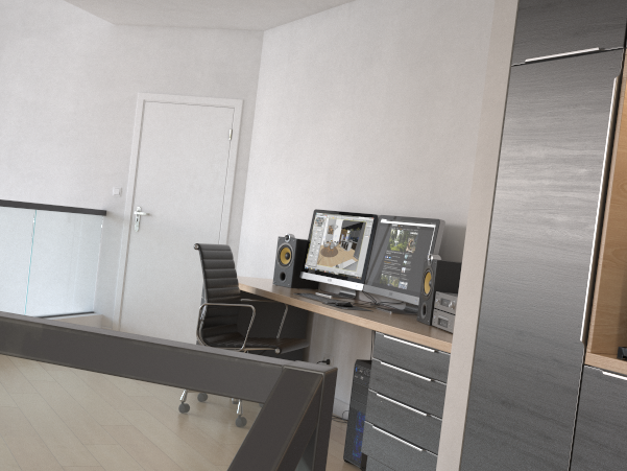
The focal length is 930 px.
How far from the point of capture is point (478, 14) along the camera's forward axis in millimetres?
4996

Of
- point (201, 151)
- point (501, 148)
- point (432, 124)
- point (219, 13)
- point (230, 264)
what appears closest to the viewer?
point (501, 148)

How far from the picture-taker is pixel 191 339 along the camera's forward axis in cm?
769

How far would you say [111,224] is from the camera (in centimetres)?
795

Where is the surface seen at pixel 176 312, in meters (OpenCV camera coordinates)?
(-1.15, 0.65, 7.74)

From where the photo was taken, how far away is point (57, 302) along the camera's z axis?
7.44m

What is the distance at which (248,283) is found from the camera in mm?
6047

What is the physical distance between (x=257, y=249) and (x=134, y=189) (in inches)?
53.5

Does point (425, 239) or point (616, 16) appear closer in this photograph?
point (616, 16)

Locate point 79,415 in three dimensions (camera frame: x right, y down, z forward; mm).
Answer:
(-307, 236, 1200)

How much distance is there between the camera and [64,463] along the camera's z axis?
3.95 feet

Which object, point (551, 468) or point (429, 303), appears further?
point (429, 303)

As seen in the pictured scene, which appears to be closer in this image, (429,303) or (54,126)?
(429,303)

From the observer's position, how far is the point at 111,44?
8.00 meters

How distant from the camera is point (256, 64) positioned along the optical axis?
7581 mm

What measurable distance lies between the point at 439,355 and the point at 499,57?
126cm

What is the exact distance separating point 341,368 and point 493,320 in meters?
2.34

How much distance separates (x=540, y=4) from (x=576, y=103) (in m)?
0.48

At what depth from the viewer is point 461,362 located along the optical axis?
12.5ft

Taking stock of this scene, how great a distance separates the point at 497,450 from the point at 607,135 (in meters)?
1.26

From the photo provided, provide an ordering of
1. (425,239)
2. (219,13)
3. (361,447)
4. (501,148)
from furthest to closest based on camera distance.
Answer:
1. (219,13)
2. (425,239)
3. (361,447)
4. (501,148)

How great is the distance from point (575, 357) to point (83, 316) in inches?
207

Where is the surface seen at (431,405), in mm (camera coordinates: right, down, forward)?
(507, 733, 3988)
